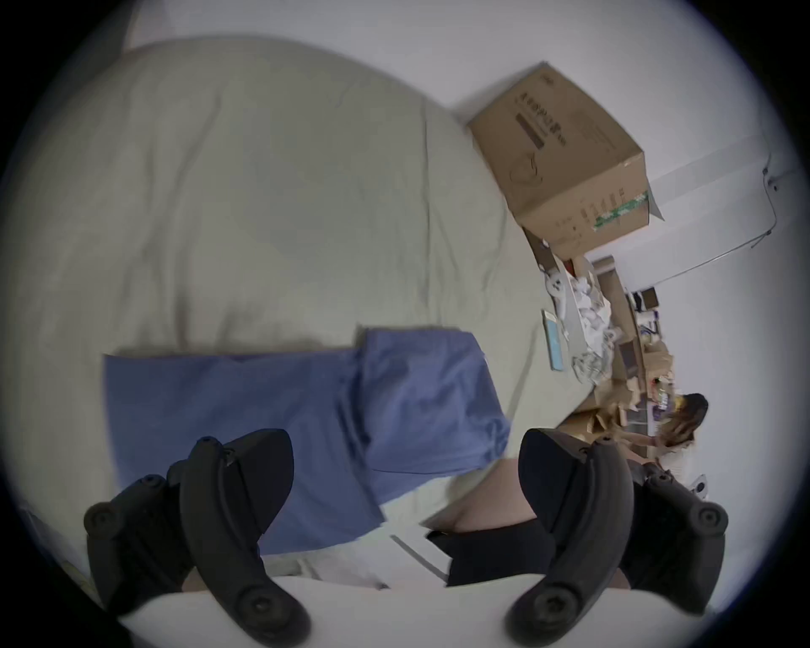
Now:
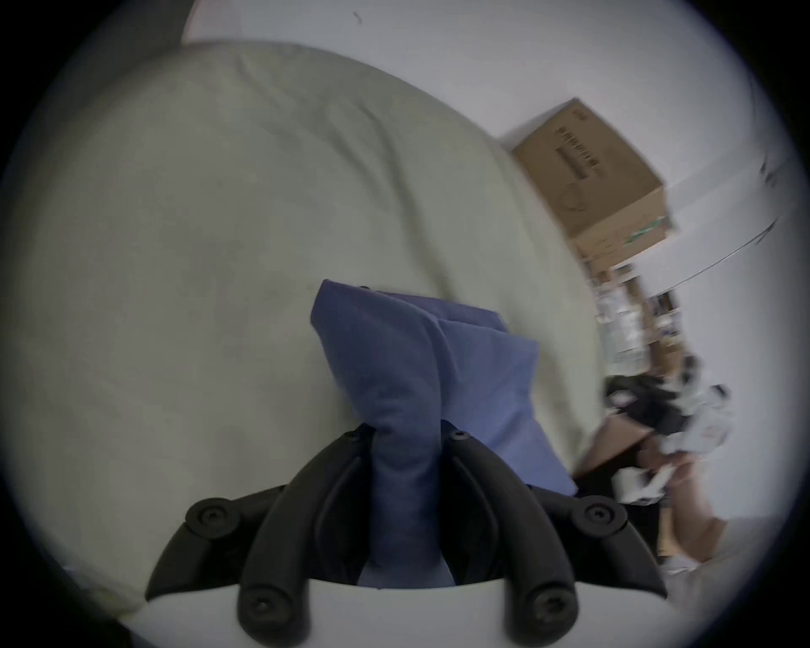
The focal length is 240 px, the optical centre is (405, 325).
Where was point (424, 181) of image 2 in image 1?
[223, 159]
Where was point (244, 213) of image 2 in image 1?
out of view
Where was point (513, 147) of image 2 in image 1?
[468, 118]
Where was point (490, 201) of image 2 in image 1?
[345, 164]
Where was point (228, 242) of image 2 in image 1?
out of view
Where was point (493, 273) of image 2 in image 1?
[266, 259]
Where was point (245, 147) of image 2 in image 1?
out of view
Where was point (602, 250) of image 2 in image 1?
[564, 234]
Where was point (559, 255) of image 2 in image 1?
[477, 232]
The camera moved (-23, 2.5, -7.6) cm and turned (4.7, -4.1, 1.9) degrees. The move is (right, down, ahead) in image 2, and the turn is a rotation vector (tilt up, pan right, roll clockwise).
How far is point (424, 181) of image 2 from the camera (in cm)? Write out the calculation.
Match in image 1: (223, 159)
Lens distortion: too large to triangulate
Estimated depth ≈ 28.6 cm
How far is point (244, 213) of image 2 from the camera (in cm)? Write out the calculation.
Match in image 1: out of view, so can't triangulate
Estimated depth ≈ 14.4 cm
